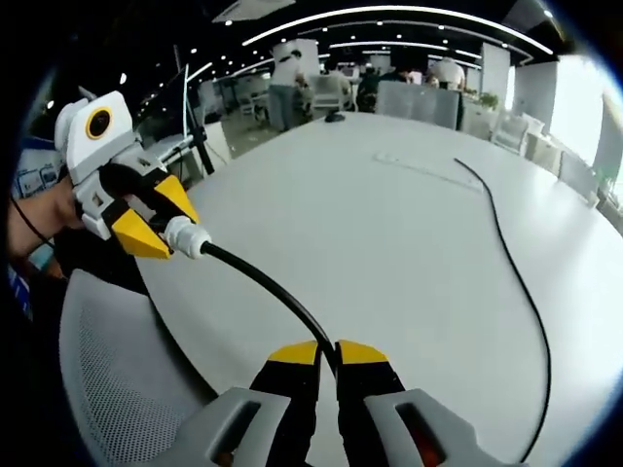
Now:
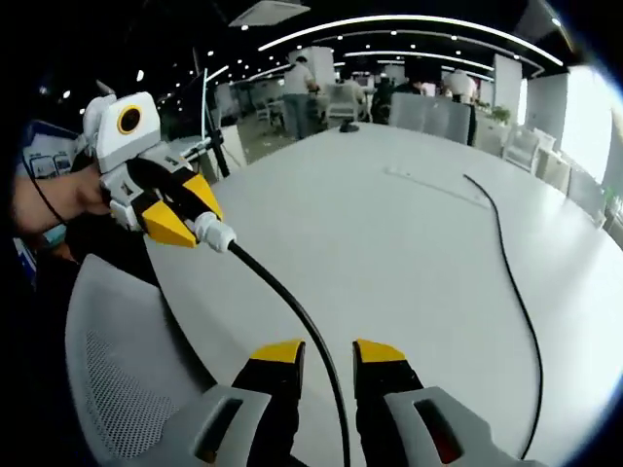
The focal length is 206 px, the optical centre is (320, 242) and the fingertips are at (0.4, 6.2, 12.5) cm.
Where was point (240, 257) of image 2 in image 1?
[220, 258]
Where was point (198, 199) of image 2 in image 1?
[170, 203]
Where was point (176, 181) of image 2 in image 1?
[148, 185]
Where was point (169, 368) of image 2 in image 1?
[165, 377]
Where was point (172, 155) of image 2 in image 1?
[145, 156]
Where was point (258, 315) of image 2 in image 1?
[250, 316]
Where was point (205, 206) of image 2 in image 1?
[178, 210]
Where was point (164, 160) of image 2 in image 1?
[136, 162]
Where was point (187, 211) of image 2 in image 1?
[159, 218]
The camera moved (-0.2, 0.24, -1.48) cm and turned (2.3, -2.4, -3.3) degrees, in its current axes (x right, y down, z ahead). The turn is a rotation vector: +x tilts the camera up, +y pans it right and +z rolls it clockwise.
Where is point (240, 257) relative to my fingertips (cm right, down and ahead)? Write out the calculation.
Same point in image 1: (220, 258)
Lens distortion: too large to triangulate
Estimated depth ≈ 11.6 cm
Right of the camera ≈ -4.8 cm
Down from the camera ≈ 0.9 cm
Offset = (right, down, depth) − fingertips = (-4.8, 0.9, 11.6) − (0.4, 6.2, 12.5) = (-5.2, -5.3, -0.9) cm
Is that point where the fingertips would close? no
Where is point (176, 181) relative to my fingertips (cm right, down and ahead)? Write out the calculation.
Same point in image 1: (148, 185)
Lens distortion: too large to triangulate
Estimated depth ≈ 13.5 cm
Right of the camera ≈ -11.9 cm
Down from the camera ≈ -5.1 cm
Offset = (right, down, depth) − fingertips = (-11.9, -5.1, 13.5) − (0.4, 6.2, 12.5) = (-12.3, -11.3, 1.0) cm
Is that point where the fingertips would close? no
